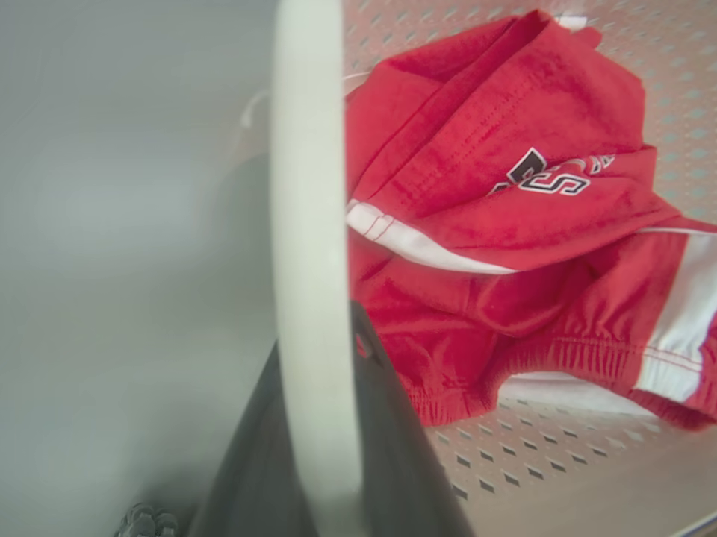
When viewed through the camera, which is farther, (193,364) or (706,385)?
(193,364)

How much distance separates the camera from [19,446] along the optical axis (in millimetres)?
172

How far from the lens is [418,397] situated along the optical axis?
0.600 feet

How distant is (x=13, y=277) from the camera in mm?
169

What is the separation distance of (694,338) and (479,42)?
15.4cm

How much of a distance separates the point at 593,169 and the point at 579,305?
60 millimetres

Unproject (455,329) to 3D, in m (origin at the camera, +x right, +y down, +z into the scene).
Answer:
(0.050, 0.032, 0.193)

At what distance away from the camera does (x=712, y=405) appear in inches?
5.68

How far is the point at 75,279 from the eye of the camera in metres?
0.18

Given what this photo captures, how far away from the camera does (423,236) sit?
6.25 inches

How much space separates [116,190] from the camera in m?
0.18

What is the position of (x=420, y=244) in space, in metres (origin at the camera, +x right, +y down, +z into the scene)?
(0.026, -0.010, 0.158)

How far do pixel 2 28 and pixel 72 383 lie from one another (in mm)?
180

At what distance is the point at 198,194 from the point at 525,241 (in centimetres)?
16.4

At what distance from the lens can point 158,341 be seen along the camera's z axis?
19.2 centimetres

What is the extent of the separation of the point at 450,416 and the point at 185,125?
20.8 centimetres

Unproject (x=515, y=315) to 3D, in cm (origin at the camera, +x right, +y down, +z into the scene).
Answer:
(7.5, 2.2, 17.8)

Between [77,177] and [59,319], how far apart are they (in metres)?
0.07

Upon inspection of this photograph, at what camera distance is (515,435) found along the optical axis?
7.41 inches
